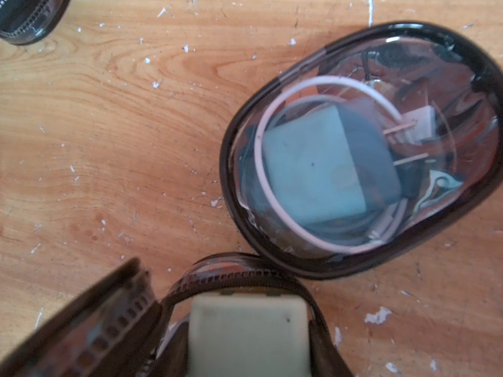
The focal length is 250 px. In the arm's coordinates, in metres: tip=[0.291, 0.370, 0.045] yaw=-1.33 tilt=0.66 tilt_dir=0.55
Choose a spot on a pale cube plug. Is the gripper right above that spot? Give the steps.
Pale cube plug: at (245, 353)
Spot straight below the gripper: (252, 335)
Error right in the image ≈ 0.002 m
Error up in the image ≈ 0.001 m
Image right, in the arm's axes = (cos(yaw), sin(yaw)) = (cos(-1.33), sin(-1.33)) = (0.238, -0.971)
Image up, in the arm's axes = (-sin(yaw), cos(yaw)) = (0.971, 0.238)
Move = error right · image right + error up · image up = 0.002 · (0.238, -0.971) + 0.001 · (0.971, 0.238) = (0.001, -0.002) m
New position = tip + move = (0.291, 0.370) + (0.001, -0.002) = (0.292, 0.368) m
Length of the move = √(0.001² + (-0.002)²) = 0.002 m
Lined up (within 0.02 m)? 0.002 < 0.02, so yes
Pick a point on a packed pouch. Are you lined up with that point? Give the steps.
Packed pouch: at (367, 151)
Spot straight below the gripper: (252, 335)
Error right in the image ≈ 0.045 m
Error up in the image ≈ 0.064 m
Image right, in the arm's axes = (cos(yaw), sin(yaw)) = (cos(-1.33), sin(-1.33)) = (0.238, -0.971)
Image up, in the arm's axes = (-sin(yaw), cos(yaw)) = (0.971, 0.238)
Move = error right · image right + error up · image up = 0.045 · (0.238, -0.971) + 0.064 · (0.971, 0.238) = (0.073, -0.028) m
New position = tip + move = (0.291, 0.370) + (0.073, -0.028) = (0.364, 0.342) m
Length of the move = √(0.073² + (-0.028)²) = 0.078 m
Lined up (within 0.02 m)? 0.078 ≥ 0.02, so no
